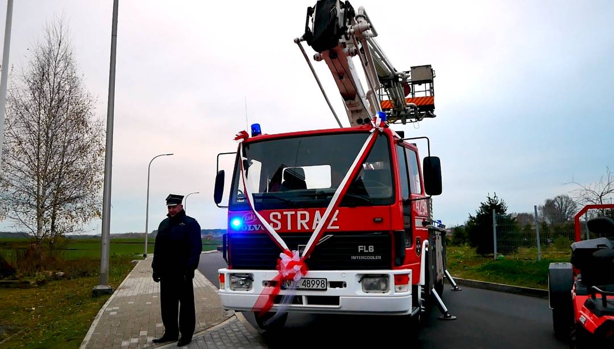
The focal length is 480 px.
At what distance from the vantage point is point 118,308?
862 centimetres

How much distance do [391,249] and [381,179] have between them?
0.82 metres

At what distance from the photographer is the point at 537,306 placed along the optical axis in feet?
29.1

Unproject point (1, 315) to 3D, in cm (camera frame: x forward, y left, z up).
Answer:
(982, 618, -285)

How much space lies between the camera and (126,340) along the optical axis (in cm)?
627

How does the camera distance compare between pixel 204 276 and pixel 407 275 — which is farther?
pixel 204 276

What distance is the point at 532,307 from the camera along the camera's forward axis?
8742 mm

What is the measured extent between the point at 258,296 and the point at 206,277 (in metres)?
11.0

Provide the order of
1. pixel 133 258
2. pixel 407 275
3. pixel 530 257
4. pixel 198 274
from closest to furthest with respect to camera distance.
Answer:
pixel 407 275 < pixel 530 257 < pixel 198 274 < pixel 133 258

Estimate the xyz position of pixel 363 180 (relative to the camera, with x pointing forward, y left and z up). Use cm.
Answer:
(552, -64, -7)

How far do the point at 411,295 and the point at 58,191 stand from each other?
1740cm

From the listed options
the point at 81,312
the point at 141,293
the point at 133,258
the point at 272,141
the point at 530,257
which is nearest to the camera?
the point at 272,141

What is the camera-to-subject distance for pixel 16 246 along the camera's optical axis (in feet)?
59.0

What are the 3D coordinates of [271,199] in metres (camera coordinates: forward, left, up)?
(5.78, 0.42, -0.30)

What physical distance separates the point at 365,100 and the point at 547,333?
433cm

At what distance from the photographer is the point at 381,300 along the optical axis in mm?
5055

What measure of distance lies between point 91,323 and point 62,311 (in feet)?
7.64

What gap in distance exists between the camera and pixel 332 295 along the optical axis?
5.23m

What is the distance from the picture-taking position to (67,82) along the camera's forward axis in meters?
19.8

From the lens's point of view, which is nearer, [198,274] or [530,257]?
[530,257]

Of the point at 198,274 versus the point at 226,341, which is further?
the point at 198,274

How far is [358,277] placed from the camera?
5.20 m

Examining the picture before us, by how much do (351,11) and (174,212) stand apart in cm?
410
